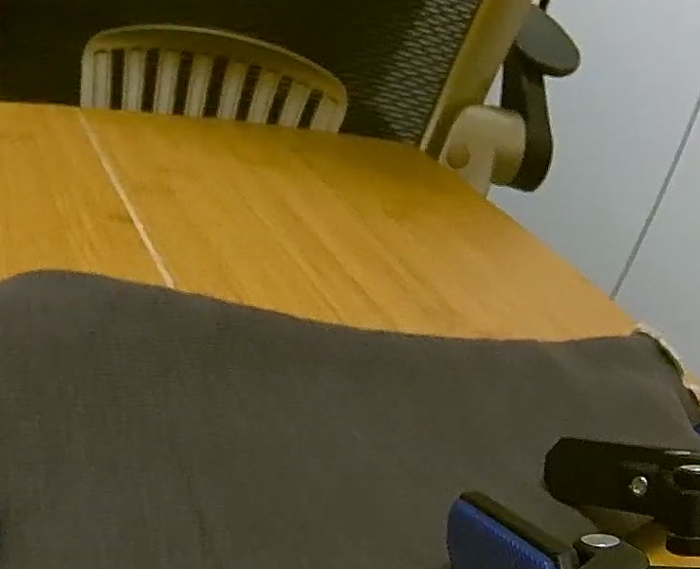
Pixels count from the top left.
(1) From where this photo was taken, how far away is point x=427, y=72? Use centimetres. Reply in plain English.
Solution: Point x=427, y=72 is at a depth of 53.0 cm.
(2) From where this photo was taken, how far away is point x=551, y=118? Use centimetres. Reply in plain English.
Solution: Point x=551, y=118 is at a depth of 103.7 cm.
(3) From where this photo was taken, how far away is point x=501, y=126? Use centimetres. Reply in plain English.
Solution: Point x=501, y=126 is at a depth of 55.0 cm.
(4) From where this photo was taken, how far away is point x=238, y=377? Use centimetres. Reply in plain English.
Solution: Point x=238, y=377 is at a depth of 20.0 cm.
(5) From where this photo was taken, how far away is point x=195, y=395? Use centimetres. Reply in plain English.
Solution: Point x=195, y=395 is at a depth of 18.8 cm.
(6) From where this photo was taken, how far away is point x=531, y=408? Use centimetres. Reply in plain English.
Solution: Point x=531, y=408 is at a depth of 23.9 cm.
